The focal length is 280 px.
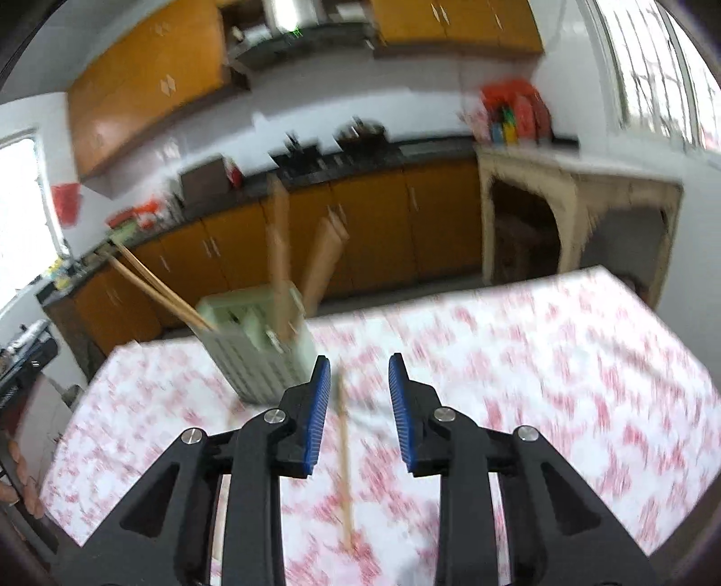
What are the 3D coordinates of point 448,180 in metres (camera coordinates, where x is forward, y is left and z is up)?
(1.323, -0.462, 0.589)

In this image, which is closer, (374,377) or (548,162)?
(374,377)

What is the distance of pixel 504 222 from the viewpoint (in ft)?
3.891

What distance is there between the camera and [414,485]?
8.95 inches

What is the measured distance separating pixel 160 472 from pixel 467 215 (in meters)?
1.600

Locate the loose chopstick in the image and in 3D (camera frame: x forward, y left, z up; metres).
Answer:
(344, 450), at (0.277, 0.018, -0.177)

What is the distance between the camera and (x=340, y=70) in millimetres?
1429

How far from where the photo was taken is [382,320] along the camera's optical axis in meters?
0.470

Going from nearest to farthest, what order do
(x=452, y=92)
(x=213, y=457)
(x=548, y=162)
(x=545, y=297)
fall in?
(x=213, y=457) < (x=545, y=297) < (x=548, y=162) < (x=452, y=92)

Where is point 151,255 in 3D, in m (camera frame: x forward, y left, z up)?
(1.450, 1.383, 0.250)

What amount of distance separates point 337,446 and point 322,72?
2035mm

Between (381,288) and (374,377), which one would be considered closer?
(374,377)

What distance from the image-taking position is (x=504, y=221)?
3.913 feet

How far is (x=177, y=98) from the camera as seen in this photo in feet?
3.691

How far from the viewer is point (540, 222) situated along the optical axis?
1.129 metres

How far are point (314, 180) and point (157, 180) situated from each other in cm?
155.3

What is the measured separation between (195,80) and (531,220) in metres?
2.069

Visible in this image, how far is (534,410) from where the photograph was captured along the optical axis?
0.858ft

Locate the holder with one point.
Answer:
(261,347)

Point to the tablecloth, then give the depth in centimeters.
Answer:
(540, 360), 32.0 centimeters
